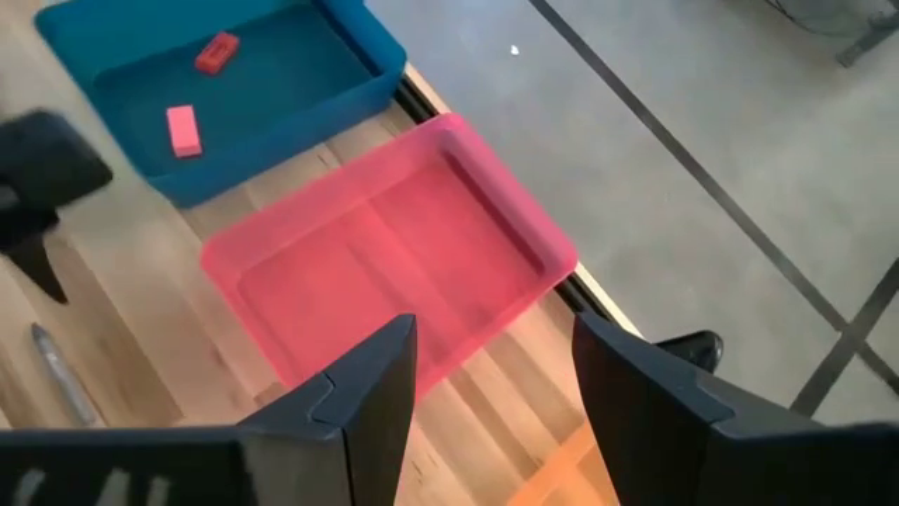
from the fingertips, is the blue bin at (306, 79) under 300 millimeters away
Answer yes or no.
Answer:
no
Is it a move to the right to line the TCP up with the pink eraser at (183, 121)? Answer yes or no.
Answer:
no
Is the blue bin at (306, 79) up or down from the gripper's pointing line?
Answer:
up
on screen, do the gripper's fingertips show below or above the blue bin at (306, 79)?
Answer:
below
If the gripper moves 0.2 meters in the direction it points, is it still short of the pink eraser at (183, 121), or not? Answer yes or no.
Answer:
yes
